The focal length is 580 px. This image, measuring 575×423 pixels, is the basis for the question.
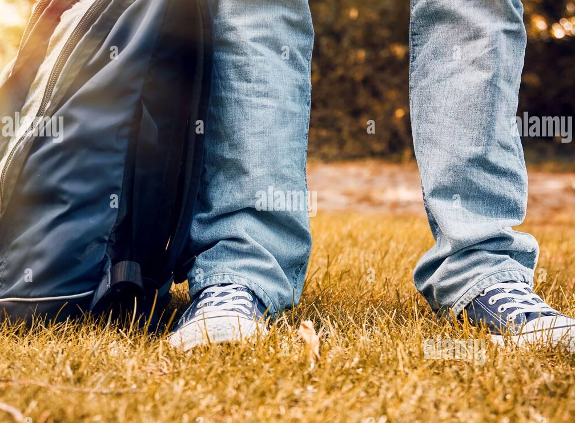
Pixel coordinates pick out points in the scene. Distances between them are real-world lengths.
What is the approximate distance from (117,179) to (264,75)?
43 centimetres

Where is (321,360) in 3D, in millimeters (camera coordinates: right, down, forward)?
(64, 277, 1075)

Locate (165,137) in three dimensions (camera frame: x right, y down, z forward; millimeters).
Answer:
(-288, -173, 1379)

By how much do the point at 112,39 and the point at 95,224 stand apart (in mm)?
412

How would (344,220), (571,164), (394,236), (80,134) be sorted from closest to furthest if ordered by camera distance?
(80,134) → (394,236) → (344,220) → (571,164)

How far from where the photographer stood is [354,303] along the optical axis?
1.53 meters

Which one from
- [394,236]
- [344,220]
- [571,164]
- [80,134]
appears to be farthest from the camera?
[571,164]

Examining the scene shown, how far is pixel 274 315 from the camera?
1.36 m

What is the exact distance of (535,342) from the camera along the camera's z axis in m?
1.13

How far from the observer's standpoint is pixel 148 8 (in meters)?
1.31

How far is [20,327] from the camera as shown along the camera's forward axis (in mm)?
1204

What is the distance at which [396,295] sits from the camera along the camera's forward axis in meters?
1.60

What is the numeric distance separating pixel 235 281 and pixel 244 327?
0.17m

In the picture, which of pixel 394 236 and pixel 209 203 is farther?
pixel 394 236

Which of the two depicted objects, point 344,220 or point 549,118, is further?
point 549,118

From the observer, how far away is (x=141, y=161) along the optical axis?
1314 millimetres

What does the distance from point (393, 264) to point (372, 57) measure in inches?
238

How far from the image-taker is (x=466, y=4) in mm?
1379

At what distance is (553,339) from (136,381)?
795mm

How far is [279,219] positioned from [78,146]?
485 millimetres

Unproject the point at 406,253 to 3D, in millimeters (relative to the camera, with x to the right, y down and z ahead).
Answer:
(465, 165, 2267)

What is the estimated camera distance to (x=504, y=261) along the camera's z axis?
4.40 feet

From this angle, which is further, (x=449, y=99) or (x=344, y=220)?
(x=344, y=220)
